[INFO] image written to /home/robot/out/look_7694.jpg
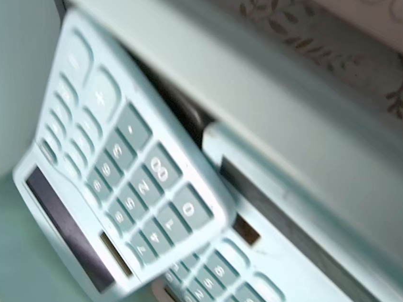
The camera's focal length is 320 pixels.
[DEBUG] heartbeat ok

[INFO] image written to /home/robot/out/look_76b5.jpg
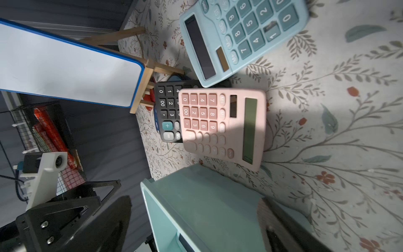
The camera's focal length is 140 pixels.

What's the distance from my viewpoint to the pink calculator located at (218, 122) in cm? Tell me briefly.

Roughly 24.0 cm.

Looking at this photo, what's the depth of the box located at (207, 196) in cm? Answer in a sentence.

The depth is 24.7 cm.

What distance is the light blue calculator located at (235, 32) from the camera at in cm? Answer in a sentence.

That's 18.7 cm.

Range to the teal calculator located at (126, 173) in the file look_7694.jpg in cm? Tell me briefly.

Looks like 16.3 cm.

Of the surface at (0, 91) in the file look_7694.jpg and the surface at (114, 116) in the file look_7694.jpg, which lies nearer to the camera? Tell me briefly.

Should be the surface at (114, 116) in the file look_7694.jpg.

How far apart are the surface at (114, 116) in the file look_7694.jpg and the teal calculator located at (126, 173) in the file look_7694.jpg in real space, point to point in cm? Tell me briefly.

Best guess: 2.8 cm.

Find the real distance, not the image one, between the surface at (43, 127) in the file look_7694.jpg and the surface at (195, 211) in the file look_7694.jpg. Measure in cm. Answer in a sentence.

It's about 11.8 cm.

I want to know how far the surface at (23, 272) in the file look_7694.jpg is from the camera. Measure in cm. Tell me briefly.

Approximately 21.2 cm.

